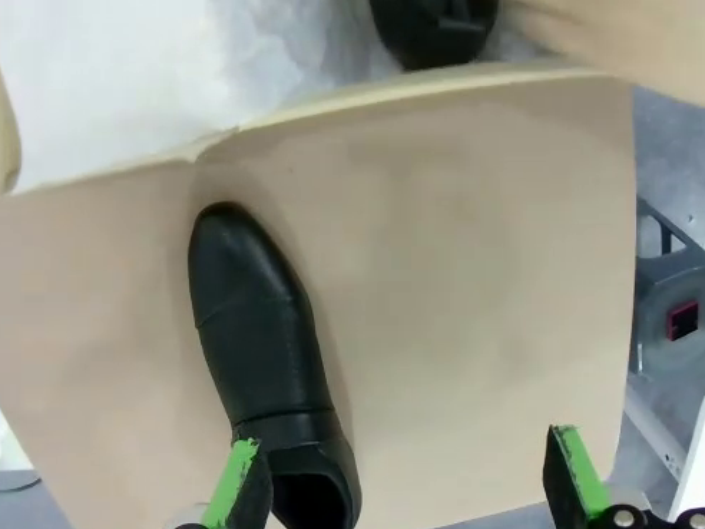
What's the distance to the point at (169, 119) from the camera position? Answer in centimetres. 22.6 centimetres
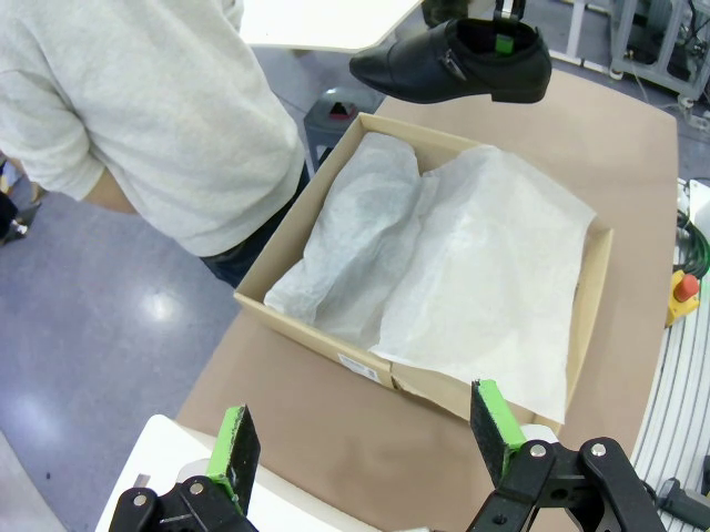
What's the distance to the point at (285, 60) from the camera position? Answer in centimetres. 241.2 centimetres
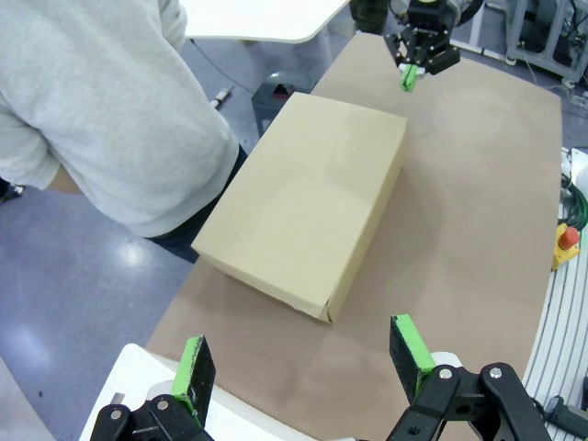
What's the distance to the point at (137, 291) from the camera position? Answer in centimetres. 168.2 centimetres
